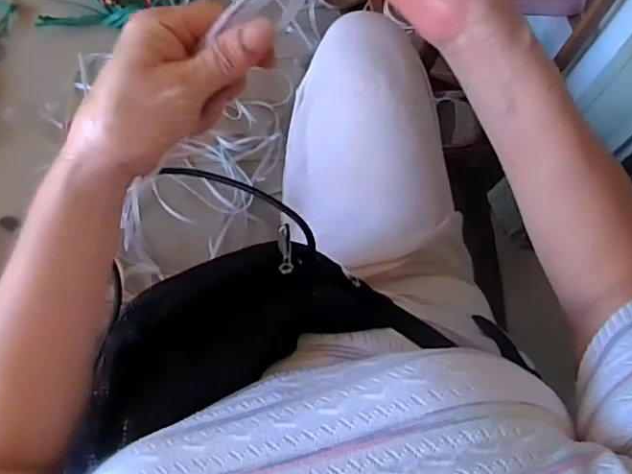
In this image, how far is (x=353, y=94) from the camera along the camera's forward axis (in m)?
0.576

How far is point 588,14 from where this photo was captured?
24.68 inches

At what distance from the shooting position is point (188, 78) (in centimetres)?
26.9

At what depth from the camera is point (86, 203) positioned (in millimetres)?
275

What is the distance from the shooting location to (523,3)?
63.9 centimetres

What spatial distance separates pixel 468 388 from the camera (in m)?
0.267

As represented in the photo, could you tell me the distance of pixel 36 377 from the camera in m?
0.286

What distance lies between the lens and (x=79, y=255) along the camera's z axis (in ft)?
0.934

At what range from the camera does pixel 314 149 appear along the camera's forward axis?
61.9 centimetres
